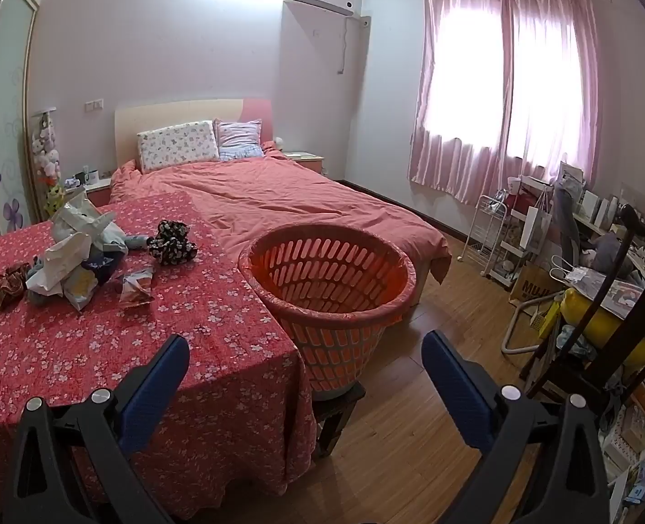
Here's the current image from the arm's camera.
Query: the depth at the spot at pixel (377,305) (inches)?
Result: 21.1 inches from the camera.
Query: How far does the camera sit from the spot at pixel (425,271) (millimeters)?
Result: 1426 millimeters from the camera.
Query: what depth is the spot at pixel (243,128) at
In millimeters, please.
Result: Approximately 2262 millimeters.
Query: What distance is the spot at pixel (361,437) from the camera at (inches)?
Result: 34.0 inches, roughly.
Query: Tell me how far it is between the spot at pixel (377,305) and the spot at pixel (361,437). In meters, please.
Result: I'd say 0.642 meters.
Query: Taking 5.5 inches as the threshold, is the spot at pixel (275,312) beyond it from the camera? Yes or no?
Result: Yes
